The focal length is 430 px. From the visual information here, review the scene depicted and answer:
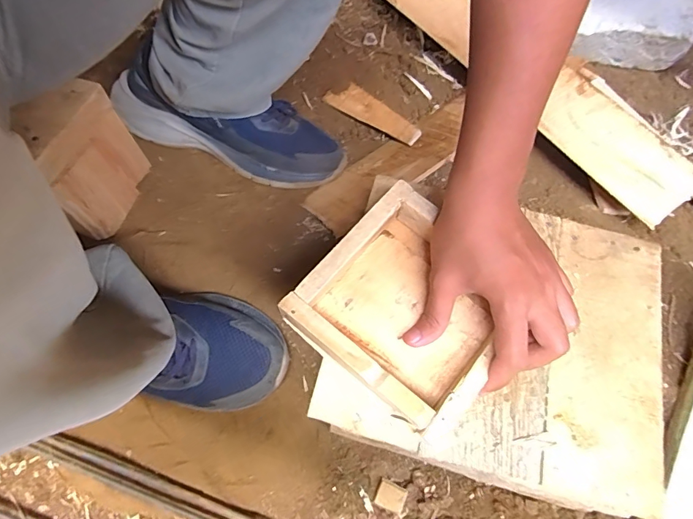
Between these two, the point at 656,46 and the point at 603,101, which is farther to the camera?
the point at 656,46

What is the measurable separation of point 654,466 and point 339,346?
25.4 cm

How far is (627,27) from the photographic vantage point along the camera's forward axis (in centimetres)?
65.4

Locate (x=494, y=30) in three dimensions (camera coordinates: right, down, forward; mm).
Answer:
(89, -139, 265)

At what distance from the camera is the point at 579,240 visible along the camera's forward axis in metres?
0.41

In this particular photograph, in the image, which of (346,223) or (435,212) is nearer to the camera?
(435,212)

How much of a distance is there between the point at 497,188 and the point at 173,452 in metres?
0.41

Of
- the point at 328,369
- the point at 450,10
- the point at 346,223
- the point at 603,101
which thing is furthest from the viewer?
the point at 450,10

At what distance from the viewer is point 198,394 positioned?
400mm

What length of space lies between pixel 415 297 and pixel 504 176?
4.65 inches

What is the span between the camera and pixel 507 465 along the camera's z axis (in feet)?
1.08

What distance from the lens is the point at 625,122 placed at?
554 millimetres

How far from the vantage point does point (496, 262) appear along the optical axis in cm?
30.8

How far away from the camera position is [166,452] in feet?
1.44

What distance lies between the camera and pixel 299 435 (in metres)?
0.43

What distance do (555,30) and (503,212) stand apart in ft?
0.38

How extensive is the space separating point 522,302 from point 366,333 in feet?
0.39

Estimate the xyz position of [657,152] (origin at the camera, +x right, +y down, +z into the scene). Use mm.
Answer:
(372, -129, 535)

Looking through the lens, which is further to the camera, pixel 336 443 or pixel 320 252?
pixel 320 252

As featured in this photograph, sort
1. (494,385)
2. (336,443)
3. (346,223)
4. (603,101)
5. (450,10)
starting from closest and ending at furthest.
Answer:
(494,385) → (336,443) → (346,223) → (603,101) → (450,10)

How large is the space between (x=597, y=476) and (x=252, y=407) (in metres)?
0.30

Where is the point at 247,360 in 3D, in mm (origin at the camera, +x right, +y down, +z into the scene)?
(-94, 96, 399)

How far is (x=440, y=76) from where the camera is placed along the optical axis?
649mm
